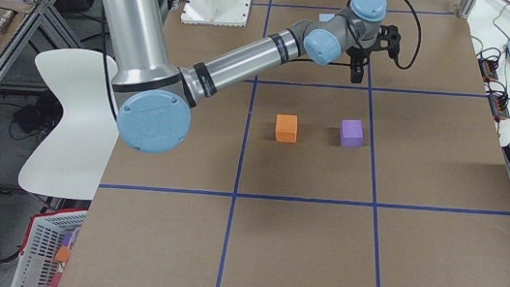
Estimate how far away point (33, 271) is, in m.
1.531
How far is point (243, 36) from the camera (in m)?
1.370
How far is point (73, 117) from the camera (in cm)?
161.6
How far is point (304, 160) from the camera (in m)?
1.080
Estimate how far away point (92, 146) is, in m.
1.553
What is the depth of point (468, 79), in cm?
125.5
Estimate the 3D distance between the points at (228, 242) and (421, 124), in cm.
68.1
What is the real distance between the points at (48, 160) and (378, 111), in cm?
137.1
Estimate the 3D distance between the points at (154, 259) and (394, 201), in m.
0.660
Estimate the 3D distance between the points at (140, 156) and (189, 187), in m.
0.191
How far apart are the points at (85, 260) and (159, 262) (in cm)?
19.0
